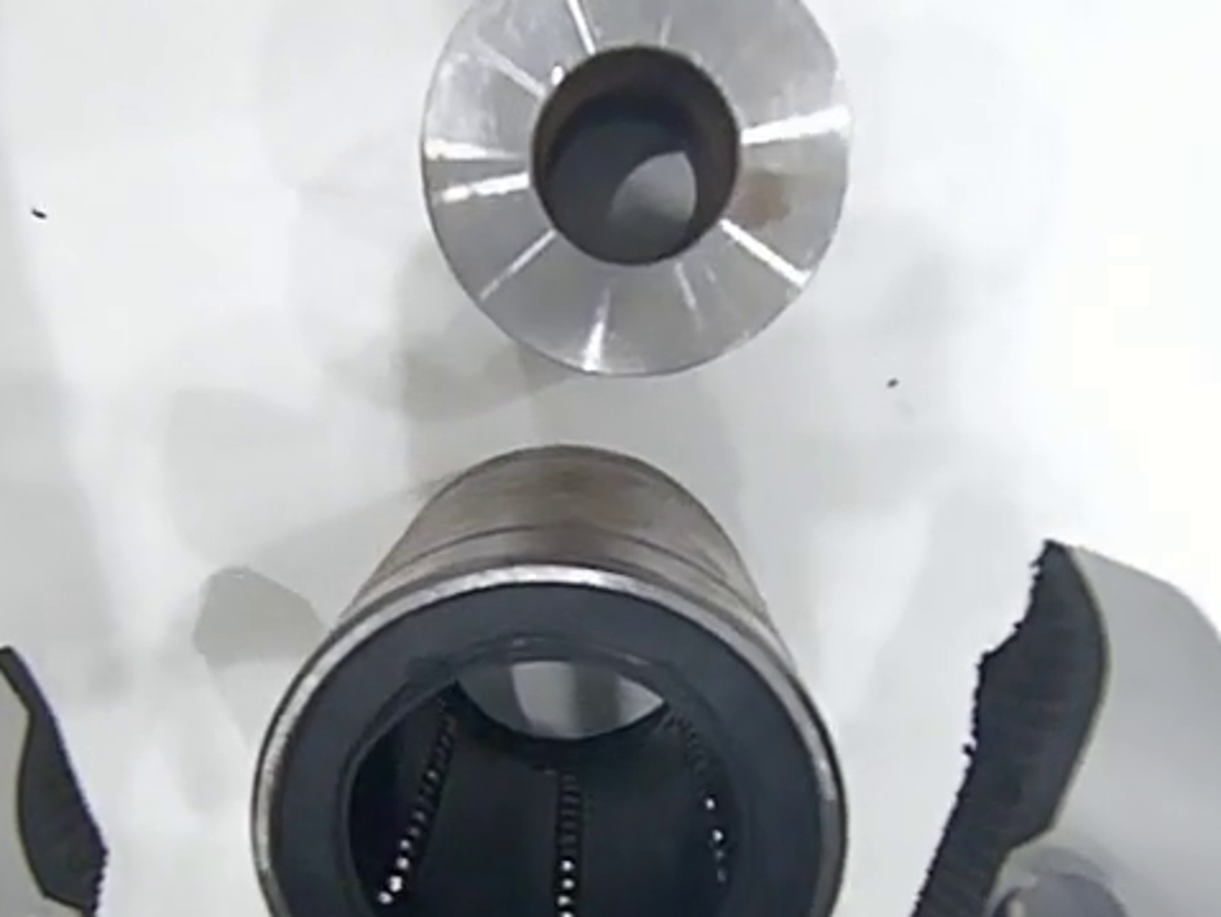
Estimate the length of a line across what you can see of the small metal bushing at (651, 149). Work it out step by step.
Physical size: about 3.7 cm
Edges: (422, 149), (846, 149)
Size in pixels = 846 - 422 = 424 px
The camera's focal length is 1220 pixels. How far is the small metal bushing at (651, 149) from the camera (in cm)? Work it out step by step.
Distance = focal length * physical size / size in pixels = 1220 * 3.7 / 424 = 10.6 cm
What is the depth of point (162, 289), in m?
0.161
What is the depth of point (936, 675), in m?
0.169
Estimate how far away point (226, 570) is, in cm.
17.1
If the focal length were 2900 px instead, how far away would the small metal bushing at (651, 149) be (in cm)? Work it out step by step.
Distance = focal length * physical size / size in pixels = 2900 * 3.7 / 424 = 25.3 cm
